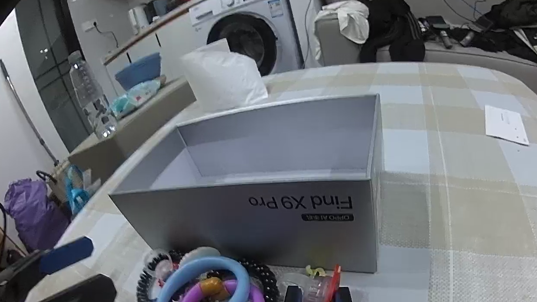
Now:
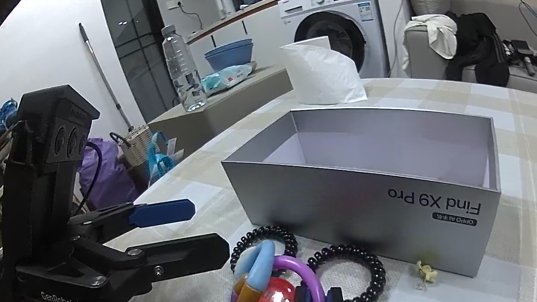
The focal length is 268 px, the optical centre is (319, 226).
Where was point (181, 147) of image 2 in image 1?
[97, 176]
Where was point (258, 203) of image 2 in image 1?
[154, 229]
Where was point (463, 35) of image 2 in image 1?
[375, 18]
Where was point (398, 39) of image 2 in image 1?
[310, 31]
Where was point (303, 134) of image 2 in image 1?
[193, 148]
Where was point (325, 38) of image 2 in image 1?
[223, 41]
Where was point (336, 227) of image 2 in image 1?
[225, 242]
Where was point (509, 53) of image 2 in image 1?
[424, 29]
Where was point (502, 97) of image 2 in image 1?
[410, 72]
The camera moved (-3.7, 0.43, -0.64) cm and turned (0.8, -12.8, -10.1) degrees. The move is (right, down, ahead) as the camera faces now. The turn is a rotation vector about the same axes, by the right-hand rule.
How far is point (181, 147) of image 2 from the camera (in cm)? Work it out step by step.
Match in image 1: (97, 176)
Lens distortion: too large to triangulate
Depth: about 59.7 cm
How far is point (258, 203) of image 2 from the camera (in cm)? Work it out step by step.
Match in image 1: (154, 229)
Lens distortion: too large to triangulate
Depth: about 19.9 cm
